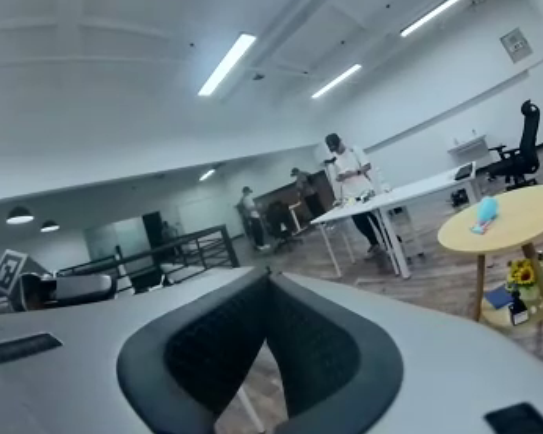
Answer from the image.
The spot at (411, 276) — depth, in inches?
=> About 91.2 in
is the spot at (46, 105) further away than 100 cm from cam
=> Yes
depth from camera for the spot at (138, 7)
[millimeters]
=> About 2010 mm
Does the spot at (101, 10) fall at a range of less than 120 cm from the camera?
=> No
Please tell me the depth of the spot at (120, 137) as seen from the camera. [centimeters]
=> About 353.4 cm
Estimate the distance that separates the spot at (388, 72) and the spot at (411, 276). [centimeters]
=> About 483.3 cm
